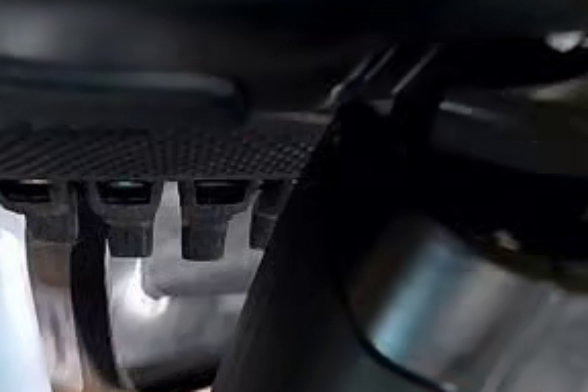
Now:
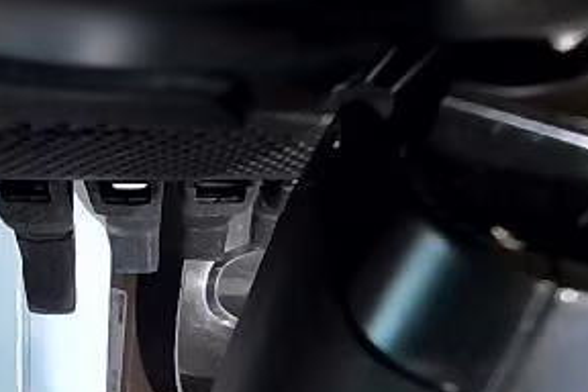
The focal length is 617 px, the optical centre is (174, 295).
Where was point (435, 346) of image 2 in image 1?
on the gripper
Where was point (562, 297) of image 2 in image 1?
on the gripper
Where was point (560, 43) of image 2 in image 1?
on the gripper
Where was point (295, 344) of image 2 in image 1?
on the gripper
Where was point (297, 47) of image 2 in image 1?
on the gripper
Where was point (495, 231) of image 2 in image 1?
on the gripper
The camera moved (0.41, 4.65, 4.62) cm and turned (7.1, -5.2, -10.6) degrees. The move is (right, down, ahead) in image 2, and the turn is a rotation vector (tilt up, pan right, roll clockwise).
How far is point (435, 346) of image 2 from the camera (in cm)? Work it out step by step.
In image 1: it moves with the camera, so can't triangulate
Estimated depth ≈ 5.9 cm
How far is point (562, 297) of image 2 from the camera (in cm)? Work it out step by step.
In image 1: it moves with the camera, so can't triangulate
Estimated depth ≈ 5.4 cm
